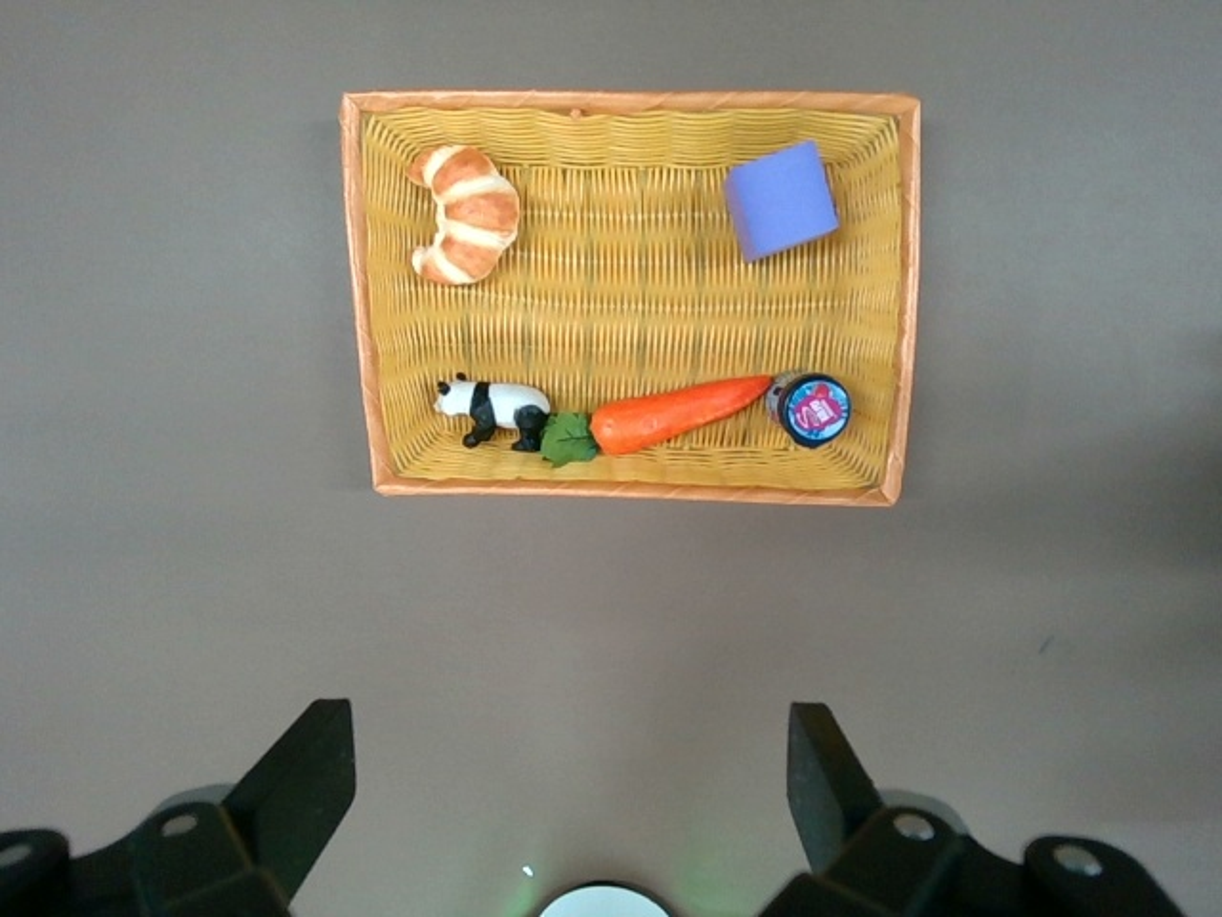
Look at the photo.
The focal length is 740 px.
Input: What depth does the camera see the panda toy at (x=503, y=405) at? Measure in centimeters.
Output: about 57.4 cm
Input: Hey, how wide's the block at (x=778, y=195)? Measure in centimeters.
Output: about 6.7 cm
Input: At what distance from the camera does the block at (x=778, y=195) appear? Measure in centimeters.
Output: about 50.0 cm
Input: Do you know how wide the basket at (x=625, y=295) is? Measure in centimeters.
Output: about 27.9 cm
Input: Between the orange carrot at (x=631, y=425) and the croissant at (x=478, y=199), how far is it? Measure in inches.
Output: about 7.8 in
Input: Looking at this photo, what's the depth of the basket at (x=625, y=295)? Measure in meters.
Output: about 0.583 m
